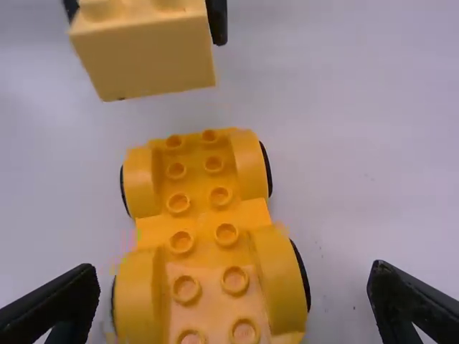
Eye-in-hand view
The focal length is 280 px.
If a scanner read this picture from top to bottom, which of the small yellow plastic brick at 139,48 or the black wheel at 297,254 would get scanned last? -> The black wheel.
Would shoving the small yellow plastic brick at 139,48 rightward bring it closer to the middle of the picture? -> Yes.
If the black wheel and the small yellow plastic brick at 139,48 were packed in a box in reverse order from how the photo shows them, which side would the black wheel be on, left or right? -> Left.
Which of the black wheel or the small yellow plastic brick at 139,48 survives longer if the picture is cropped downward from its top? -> The black wheel.
